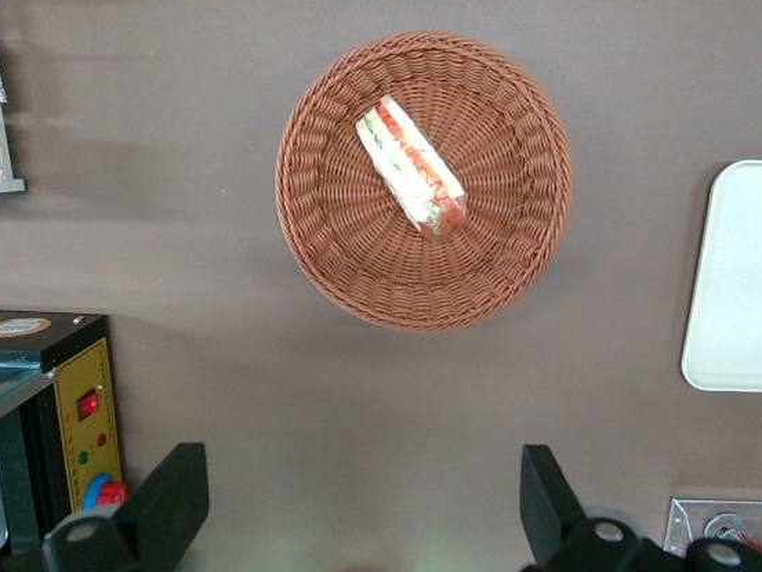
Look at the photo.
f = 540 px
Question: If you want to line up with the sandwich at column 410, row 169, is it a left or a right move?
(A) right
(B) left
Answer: A

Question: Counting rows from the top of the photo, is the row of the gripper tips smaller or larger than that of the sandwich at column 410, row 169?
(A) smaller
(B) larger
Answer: B

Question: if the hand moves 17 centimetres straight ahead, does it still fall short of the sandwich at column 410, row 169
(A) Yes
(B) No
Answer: A

